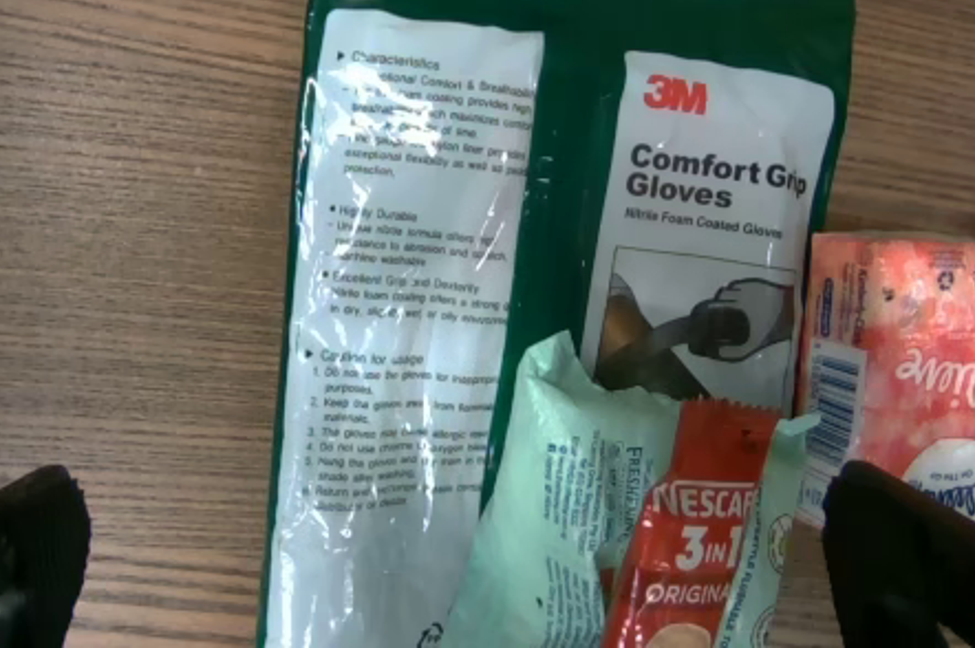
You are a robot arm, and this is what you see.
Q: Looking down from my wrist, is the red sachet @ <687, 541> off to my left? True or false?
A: false
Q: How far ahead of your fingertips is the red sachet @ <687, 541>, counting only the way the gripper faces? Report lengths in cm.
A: 2.4 cm
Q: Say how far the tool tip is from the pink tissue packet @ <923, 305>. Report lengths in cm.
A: 13.0 cm
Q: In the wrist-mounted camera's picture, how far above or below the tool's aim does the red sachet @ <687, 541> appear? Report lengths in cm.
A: down 3.3 cm
